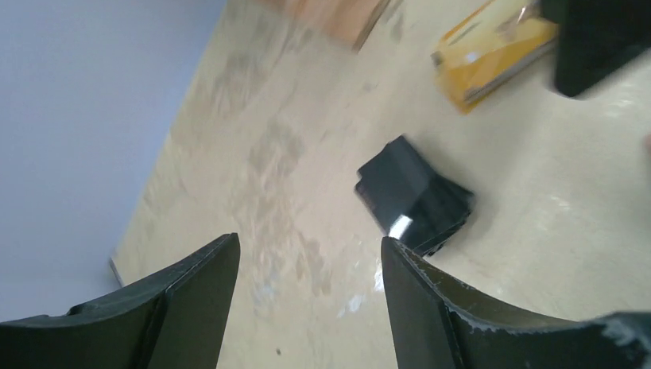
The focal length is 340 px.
Measured in 3D, the distance from the surface at [295, 68] to the surface at [366, 257] is 24.5 cm.
The photo places the surface at [505, 39] at a depth of 25.1 cm.
Going straight from the surface at [342, 239] to the surface at [3, 326] covers 31.0 cm.
As the crow flies, the surface at [505, 39] to the surface at [360, 343] is 28.2 cm.
The surface at [366, 257] has a depth from the camera of 32.5 cm.
The depth of the surface at [360, 343] is 31.5 cm.
The depth of the surface at [295, 68] exceeds that of the surface at [342, 239] by 7.8 cm.
The surface at [3, 326] lies at roughly 4.1 cm from the camera.
